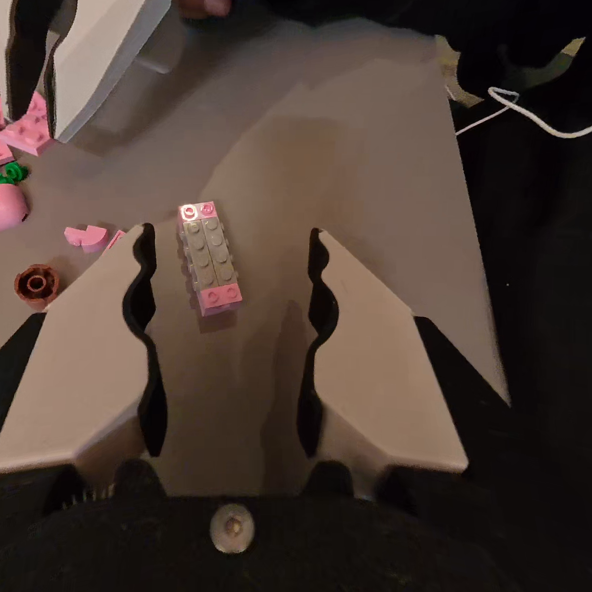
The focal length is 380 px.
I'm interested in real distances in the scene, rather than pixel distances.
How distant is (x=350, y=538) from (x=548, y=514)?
0.031m

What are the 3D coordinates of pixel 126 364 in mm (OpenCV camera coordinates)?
(-35, 14, 75)

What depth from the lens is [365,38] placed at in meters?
0.253

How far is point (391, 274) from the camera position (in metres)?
0.199

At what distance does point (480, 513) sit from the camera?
63 millimetres

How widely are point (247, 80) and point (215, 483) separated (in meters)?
0.206

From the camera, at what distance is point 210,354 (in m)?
0.157

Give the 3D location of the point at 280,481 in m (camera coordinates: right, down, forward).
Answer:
(-0.008, 0.071, 0.152)

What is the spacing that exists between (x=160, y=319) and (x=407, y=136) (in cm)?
18.0

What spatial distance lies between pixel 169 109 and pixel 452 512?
0.664 feet

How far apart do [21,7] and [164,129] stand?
0.078 metres

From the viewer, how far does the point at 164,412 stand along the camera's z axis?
4.60 inches

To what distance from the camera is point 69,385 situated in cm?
7.0

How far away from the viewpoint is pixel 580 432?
0.177 m

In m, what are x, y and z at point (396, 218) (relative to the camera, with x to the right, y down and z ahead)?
(0.051, -0.042, 0.211)

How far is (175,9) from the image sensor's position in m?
0.145

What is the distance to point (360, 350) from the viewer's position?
87mm
